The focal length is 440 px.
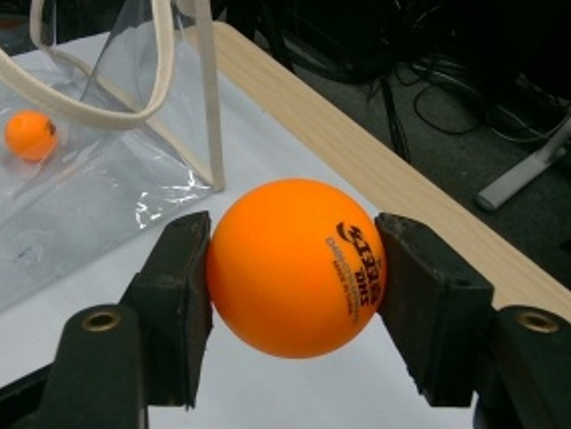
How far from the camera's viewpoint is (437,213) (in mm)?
437

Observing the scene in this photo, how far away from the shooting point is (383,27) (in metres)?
1.560

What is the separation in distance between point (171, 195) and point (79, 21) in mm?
223

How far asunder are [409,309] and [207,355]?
22.8cm

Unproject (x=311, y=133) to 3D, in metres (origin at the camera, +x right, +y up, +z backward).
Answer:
(0.028, 0.088, -0.480)

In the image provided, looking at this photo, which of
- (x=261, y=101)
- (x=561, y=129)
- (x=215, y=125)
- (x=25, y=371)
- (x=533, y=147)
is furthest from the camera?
(x=533, y=147)

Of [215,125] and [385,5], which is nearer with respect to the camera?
[215,125]

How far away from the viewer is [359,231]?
0.087 m

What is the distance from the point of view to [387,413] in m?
0.284

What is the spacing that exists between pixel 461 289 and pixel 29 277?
307 mm

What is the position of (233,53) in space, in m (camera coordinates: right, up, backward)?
(-0.066, 0.204, -0.551)

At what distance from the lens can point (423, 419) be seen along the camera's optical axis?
11.25 inches

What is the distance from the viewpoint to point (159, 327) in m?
0.070

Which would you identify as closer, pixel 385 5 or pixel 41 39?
pixel 41 39

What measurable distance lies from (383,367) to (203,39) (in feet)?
0.817

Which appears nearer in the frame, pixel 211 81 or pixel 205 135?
pixel 211 81

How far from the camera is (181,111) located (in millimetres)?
427

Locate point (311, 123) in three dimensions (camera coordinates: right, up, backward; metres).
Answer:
(0.028, 0.102, -0.492)

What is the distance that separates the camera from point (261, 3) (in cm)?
143.0

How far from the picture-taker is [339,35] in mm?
1624

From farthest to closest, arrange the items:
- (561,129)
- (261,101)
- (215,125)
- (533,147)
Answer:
(533,147) > (561,129) > (261,101) > (215,125)

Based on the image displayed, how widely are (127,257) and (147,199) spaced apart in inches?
2.31
